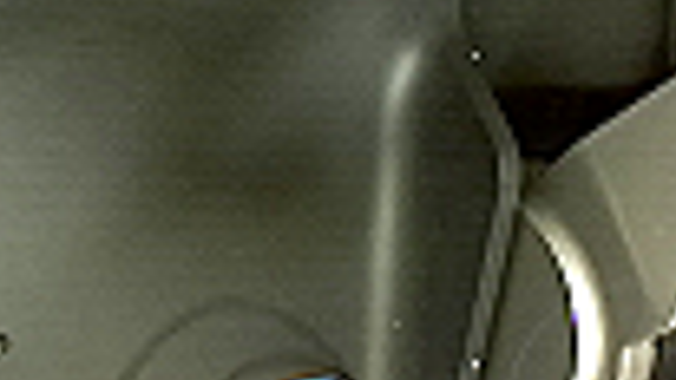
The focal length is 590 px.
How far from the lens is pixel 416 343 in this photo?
272 millimetres

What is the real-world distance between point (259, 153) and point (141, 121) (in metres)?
0.04

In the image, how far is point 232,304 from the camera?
0.789 ft

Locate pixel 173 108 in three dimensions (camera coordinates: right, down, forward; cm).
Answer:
(-5.5, -2.8, 20.9)

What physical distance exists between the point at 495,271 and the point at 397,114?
7.7 cm

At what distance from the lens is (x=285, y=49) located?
0.22 m

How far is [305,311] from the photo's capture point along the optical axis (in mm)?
255

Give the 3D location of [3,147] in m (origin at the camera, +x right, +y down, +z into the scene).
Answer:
(-0.100, -0.013, 0.192)

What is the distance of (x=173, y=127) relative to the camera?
8.29 inches

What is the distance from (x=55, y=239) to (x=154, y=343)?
0.177ft

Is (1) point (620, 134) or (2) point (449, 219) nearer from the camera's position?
(1) point (620, 134)

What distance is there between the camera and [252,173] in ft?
0.75

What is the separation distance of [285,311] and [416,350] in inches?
2.64

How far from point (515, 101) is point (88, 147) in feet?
0.68

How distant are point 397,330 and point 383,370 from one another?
0.02 m

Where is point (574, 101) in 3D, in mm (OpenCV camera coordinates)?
(137, -51, 325)

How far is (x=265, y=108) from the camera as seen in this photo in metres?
0.22

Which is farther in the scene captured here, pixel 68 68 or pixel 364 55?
pixel 364 55

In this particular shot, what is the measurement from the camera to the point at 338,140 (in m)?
0.24

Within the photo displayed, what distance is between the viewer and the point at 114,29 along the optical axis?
19.4 cm
